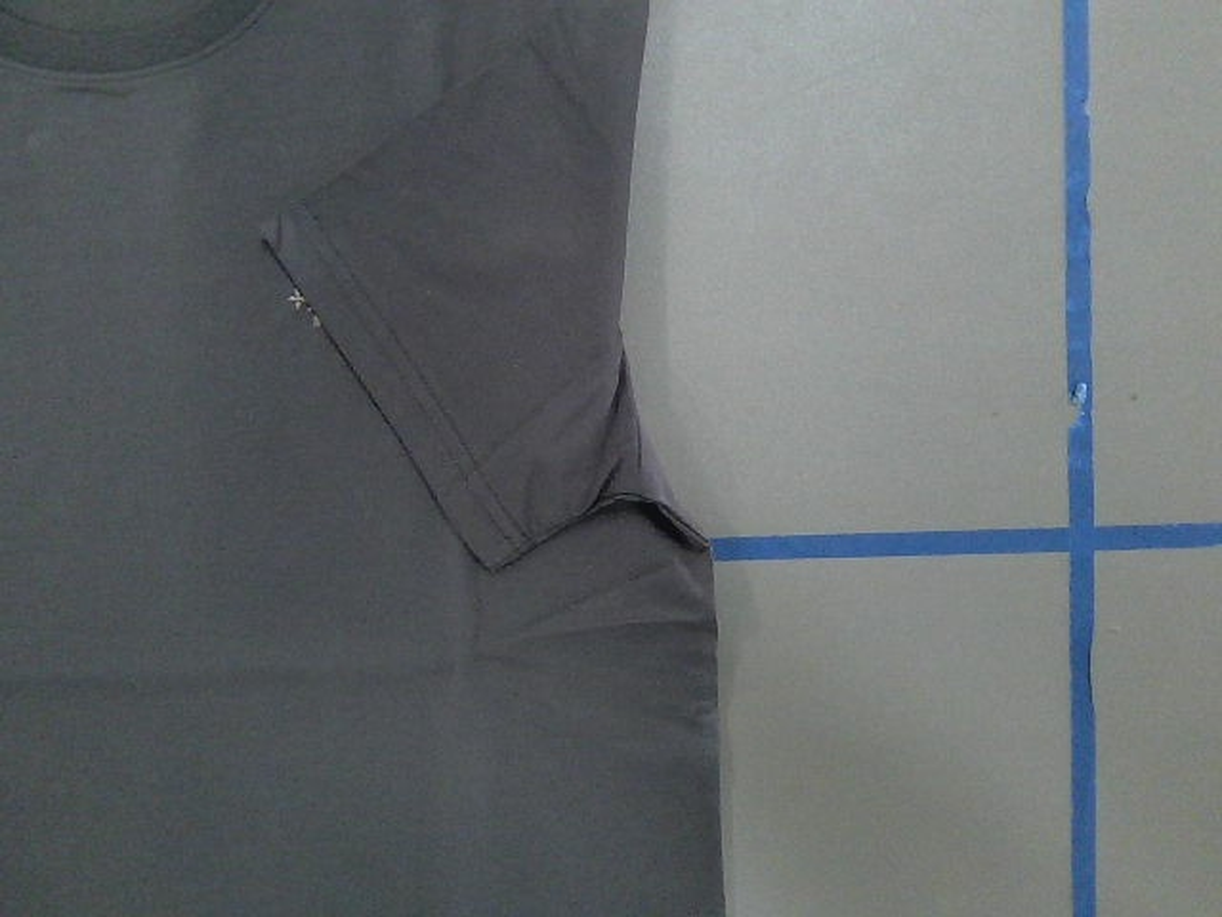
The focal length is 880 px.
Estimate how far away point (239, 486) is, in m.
0.374
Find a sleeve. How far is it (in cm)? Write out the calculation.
Pixel: (455, 258)
Edge pixels: (450, 89), (504, 564)
Size in the image = √((504 − 450)² + (564 − 89)²) = 478 px
True size ≈ 19.8 cm
Depth = focal length × true size ÷ size in the image = 880 × 19.8 ÷ 478 = 36.5 cm
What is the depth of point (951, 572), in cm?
36.2
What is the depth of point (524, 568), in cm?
36.9
